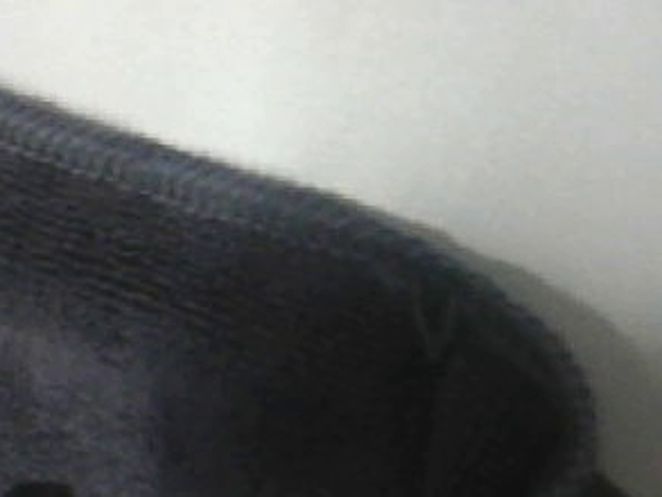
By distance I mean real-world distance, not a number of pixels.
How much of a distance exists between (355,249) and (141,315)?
0.028 m

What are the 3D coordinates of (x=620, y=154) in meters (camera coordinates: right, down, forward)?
(0.028, -0.009, 0.109)

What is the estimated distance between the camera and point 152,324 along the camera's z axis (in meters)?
0.130

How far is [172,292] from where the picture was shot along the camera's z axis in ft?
0.422

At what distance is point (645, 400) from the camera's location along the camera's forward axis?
0.114 meters

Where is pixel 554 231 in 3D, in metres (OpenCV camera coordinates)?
(0.022, -0.002, 0.113)

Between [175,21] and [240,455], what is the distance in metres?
0.050

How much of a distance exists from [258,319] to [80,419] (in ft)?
0.094

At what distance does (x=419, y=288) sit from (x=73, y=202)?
0.137 ft

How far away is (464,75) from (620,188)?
19 mm

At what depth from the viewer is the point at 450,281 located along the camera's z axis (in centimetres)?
11.7

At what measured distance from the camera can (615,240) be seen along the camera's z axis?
0.365 feet

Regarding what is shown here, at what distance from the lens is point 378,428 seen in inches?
4.90

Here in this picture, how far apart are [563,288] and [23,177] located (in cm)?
6.3

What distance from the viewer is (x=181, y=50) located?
0.394ft

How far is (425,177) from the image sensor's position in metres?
0.115

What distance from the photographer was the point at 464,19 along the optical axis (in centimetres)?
11.0

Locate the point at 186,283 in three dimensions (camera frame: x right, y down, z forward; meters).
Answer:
(-0.016, 0.004, 0.128)
